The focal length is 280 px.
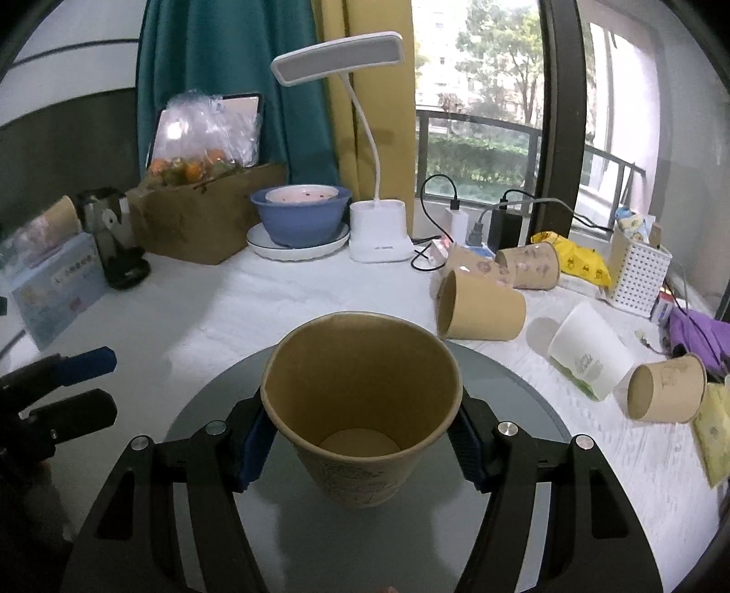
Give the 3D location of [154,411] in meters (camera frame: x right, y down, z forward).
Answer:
(-0.178, 0.097, 0.180)

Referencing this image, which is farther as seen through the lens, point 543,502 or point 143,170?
point 143,170

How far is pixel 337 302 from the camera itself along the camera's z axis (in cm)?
33.2

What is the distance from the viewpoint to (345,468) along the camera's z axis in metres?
0.072

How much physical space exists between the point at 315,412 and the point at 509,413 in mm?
158

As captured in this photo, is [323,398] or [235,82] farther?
[235,82]

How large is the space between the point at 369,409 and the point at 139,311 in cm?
34.3

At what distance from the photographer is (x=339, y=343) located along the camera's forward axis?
0.128 metres

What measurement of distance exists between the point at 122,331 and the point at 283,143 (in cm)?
44.6

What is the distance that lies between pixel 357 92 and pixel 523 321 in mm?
395

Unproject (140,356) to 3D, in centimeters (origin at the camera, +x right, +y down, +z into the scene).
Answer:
(-23.7, 6.2, 23.0)

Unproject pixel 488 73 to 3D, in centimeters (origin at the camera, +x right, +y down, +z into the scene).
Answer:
(70.9, -125.2, 106.3)

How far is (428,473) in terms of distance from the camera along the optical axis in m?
0.155

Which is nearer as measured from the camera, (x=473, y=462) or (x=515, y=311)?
(x=473, y=462)

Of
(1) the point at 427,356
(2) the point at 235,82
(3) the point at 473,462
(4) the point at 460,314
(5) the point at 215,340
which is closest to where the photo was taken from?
(3) the point at 473,462

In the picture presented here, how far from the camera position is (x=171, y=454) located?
62 mm

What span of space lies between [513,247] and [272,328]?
33.6 centimetres

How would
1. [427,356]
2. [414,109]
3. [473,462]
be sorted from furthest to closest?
[414,109] → [427,356] → [473,462]

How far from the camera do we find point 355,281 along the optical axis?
14.75 inches

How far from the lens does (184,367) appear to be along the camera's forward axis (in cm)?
22.7

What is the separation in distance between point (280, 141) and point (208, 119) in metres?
0.160

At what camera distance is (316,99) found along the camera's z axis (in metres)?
0.375

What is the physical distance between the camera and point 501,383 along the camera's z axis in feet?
0.718
